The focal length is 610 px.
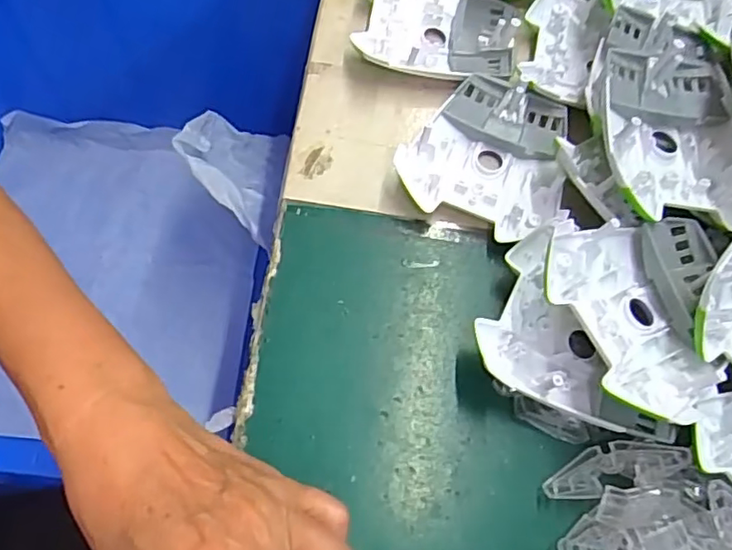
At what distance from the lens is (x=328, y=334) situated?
0.331 metres

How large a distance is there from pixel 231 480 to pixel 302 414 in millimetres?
73

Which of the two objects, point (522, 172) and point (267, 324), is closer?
point (267, 324)

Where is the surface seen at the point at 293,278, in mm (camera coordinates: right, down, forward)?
(-41, 2, 343)

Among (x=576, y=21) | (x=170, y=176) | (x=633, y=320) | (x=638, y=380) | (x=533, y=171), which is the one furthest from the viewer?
(x=170, y=176)

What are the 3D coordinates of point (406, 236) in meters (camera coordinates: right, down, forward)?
(0.024, -0.023, 0.359)

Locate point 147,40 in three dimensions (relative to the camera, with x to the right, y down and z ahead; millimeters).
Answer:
(-246, -265, 686)

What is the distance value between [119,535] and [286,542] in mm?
62

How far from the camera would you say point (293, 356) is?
1.062 feet

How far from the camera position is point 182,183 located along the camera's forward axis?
2.578ft

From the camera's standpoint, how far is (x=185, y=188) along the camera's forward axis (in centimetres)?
78.3

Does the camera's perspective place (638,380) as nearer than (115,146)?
Yes

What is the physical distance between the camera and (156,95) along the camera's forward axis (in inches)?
29.76

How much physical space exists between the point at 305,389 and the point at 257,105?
20.72 inches

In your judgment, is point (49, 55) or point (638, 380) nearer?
point (638, 380)

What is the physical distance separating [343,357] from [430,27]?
243 mm

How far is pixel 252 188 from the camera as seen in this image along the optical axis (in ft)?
2.025

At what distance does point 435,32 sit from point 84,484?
34.9cm

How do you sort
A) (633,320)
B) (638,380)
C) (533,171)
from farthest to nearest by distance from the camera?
(533,171)
(633,320)
(638,380)

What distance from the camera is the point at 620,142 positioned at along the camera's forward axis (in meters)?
0.316

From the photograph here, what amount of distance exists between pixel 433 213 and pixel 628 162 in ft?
0.356

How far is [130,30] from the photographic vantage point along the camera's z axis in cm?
67.6

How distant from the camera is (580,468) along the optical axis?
29.6cm
